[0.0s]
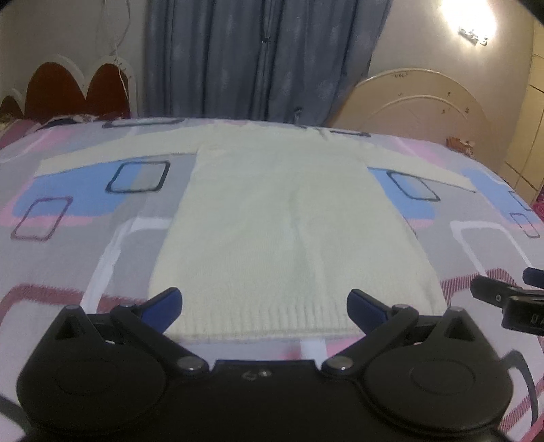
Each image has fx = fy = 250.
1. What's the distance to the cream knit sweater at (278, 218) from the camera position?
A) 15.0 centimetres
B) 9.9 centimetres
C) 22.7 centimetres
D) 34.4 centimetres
D
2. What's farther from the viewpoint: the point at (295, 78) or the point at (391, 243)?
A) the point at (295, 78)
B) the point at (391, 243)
A
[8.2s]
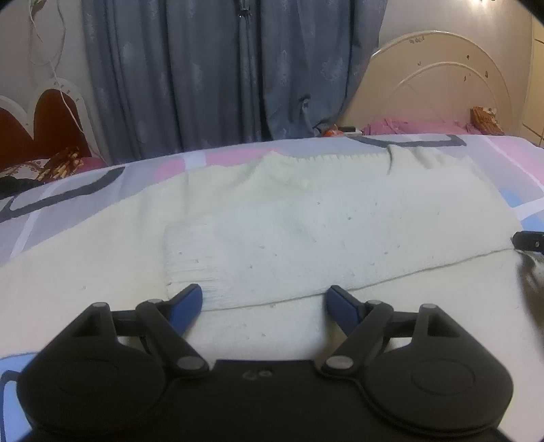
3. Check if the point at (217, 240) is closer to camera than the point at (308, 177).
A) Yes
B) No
A
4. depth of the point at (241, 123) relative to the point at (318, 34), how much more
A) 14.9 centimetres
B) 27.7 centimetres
B
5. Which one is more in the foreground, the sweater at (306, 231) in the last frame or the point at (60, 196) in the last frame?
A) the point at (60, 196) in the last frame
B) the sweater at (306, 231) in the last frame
B
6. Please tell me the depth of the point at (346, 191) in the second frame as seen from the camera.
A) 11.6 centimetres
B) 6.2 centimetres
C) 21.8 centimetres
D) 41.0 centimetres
C
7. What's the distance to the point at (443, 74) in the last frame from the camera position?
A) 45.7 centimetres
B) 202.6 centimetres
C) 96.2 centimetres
C
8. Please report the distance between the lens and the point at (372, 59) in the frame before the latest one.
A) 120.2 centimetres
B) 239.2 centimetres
A
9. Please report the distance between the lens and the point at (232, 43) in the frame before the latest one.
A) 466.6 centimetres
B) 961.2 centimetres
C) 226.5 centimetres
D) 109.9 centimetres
D
